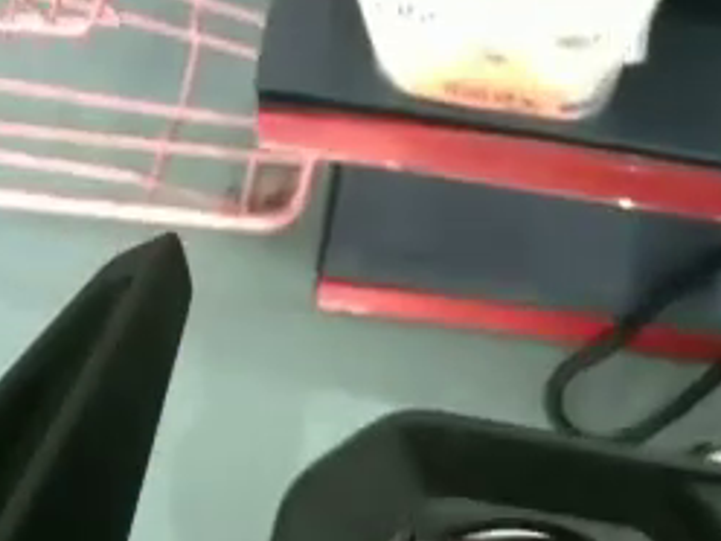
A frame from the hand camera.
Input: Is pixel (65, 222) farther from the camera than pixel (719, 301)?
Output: yes
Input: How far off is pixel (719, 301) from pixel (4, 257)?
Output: Estimated: 0.813 m.
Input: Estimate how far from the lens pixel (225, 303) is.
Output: Somewhere near 1.114 m.
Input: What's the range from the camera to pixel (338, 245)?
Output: That's 1.028 m.
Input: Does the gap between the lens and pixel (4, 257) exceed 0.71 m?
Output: yes
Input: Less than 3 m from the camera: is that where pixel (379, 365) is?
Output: yes
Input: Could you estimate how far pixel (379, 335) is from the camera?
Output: 1.091 m.
